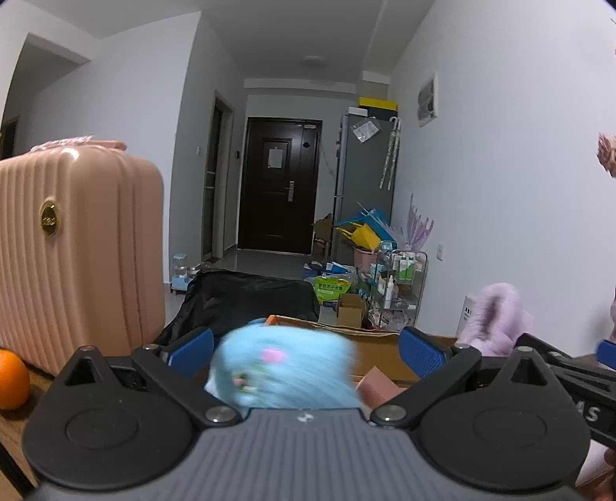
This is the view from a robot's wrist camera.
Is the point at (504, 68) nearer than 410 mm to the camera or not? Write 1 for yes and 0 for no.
0
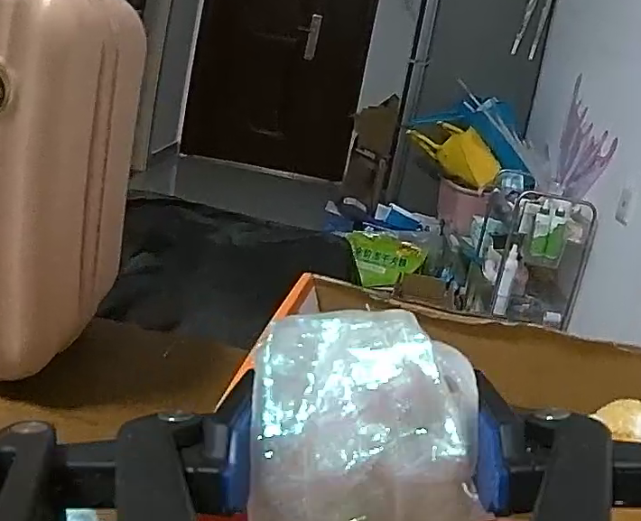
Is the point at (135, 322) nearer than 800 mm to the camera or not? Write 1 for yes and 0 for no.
0
